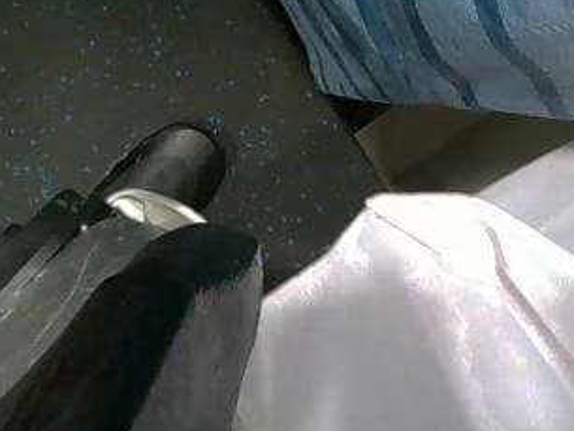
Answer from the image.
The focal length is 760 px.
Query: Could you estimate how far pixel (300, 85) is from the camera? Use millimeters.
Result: Roughly 625 millimeters.
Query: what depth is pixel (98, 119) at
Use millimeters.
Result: About 625 millimeters.
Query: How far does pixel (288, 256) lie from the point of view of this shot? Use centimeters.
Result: Maybe 65.6 centimeters.
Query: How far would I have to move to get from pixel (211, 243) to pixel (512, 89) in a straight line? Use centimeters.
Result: ~23.7 centimeters
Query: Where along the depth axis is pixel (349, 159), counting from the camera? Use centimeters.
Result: Its depth is about 64.1 centimeters.
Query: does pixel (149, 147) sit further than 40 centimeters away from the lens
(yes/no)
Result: Yes.
